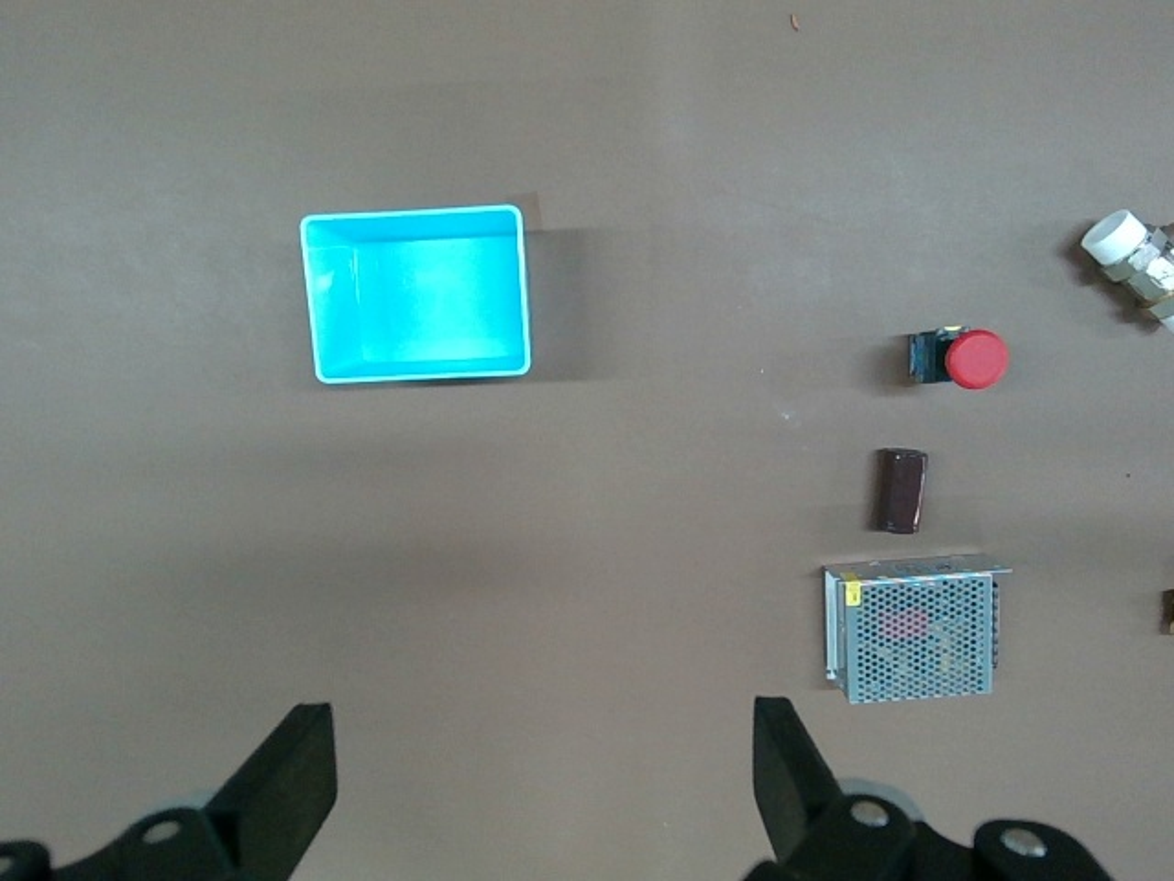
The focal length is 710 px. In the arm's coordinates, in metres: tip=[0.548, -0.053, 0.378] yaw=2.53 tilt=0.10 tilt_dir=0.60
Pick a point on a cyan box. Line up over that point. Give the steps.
Cyan box: pixel (417, 296)
Going straight down, the gripper lands at: (596, 438)
Error right in the image ≈ -0.132 m
Error up in the image ≈ 0.110 m
Image right, in the arm's axes = (cos(yaw), sin(yaw)) = (cos(2.53), sin(2.53)) = (-0.819, 0.574)
Image up, in the arm's axes = (-sin(yaw), cos(yaw)) = (-0.574, -0.819)
Move = error right * image right + error up * image up = -0.132 * (-0.819, 0.574) + 0.110 * (-0.574, -0.819) = (0.045, -0.166) m
Goal = tip + move = (0.548, -0.053) + (0.045, -0.166) = (0.593, -0.219) m
Length of the move = sqrt(0.045^2 + (-0.166)^2) = 0.172 m
Lined up already (within 0.02 m)? 0.172 >= 0.02, so no
